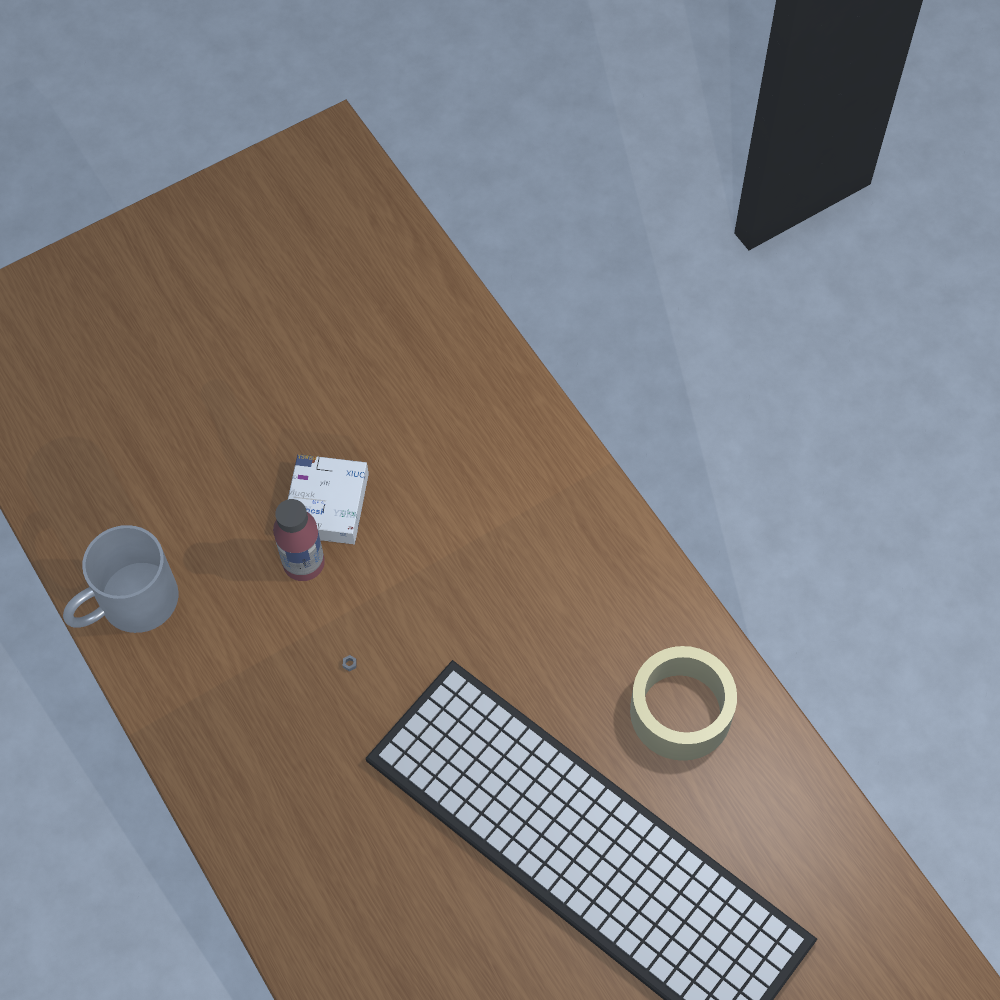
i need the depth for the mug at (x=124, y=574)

1.81 meters

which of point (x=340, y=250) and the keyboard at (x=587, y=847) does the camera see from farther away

Point (x=340, y=250)

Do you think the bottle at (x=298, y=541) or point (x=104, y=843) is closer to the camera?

The bottle at (x=298, y=541)

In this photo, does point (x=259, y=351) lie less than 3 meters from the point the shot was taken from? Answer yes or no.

Yes

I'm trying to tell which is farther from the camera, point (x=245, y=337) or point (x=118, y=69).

Point (x=118, y=69)

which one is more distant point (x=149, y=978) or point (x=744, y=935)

Point (x=149, y=978)

